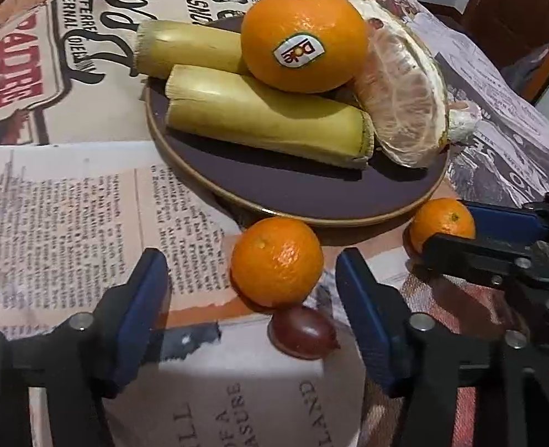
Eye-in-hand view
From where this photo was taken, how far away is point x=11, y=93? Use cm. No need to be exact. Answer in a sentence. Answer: The depth of point x=11, y=93 is 16 centimetres.
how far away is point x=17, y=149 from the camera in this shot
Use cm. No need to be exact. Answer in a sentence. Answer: In camera coordinates, point x=17, y=149 has a depth of 14 centimetres.
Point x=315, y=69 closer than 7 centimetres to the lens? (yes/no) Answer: No
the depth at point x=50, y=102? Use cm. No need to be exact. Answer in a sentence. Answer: Along the camera's viewing axis, point x=50, y=102 is 16 centimetres out.
